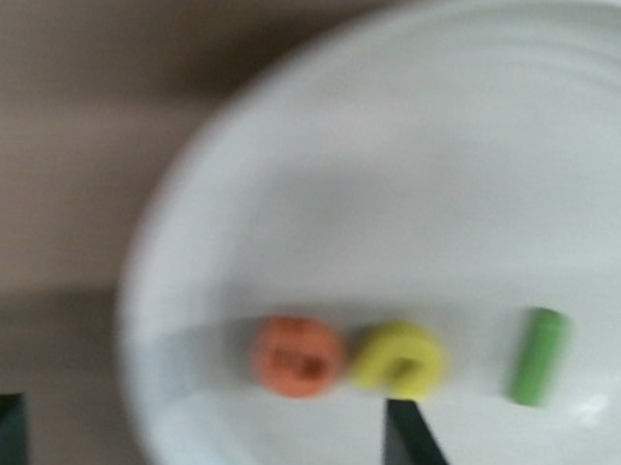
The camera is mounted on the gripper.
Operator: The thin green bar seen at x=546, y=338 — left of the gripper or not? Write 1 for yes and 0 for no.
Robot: 0
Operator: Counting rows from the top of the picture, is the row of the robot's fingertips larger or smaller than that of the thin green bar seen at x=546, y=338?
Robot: Larger.
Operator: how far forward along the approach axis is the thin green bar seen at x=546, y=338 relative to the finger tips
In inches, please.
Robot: 1 in.
